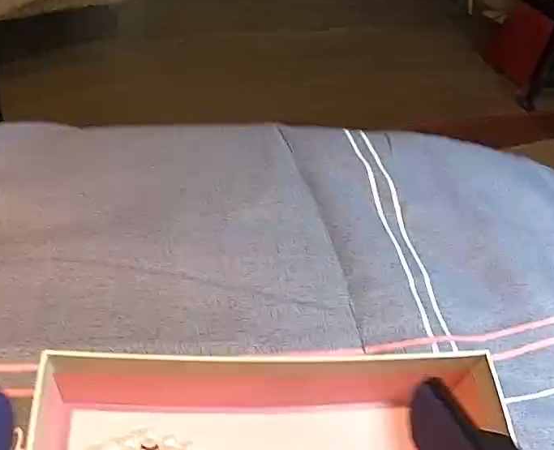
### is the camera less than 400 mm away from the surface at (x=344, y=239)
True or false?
True

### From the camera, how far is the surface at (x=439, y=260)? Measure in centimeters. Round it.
32 cm

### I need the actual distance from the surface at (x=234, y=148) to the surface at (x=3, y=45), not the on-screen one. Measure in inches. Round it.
58 in

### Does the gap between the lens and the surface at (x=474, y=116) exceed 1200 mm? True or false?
True

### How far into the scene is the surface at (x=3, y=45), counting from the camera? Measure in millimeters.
1416 mm

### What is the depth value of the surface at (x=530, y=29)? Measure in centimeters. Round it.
170 cm

